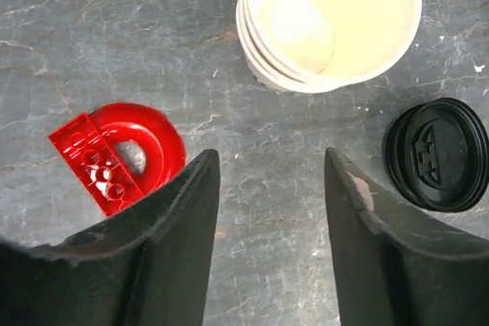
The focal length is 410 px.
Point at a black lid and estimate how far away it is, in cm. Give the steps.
Pixel: (438, 155)
Edge pixels: (437, 99), (437, 210)
Size in pixels = 210 - 99 = 111 px
True size: about 9.1 cm
Distance from the camera = focal length * true size / size in pixels = 410 * 9.1 / 111 = 33.6 cm
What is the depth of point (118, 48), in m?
0.339
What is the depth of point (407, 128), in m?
0.325
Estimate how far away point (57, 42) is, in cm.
33.2
